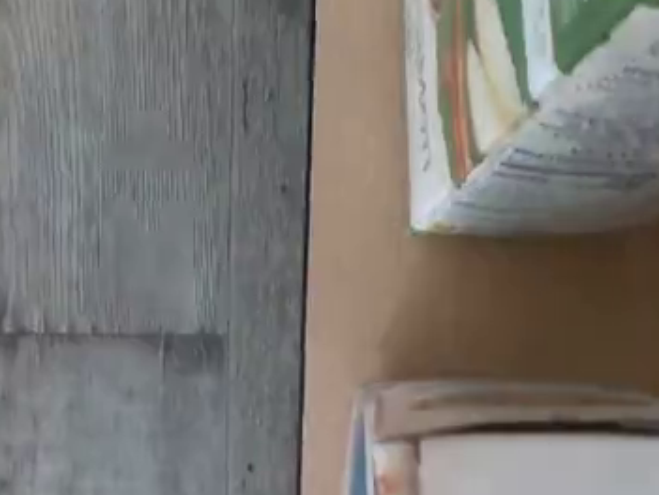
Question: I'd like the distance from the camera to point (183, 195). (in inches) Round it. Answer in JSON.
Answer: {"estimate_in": 16}

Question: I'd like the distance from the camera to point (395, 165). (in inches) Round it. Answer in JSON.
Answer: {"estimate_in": 13}

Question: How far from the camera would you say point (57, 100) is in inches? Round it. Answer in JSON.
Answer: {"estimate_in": 16}

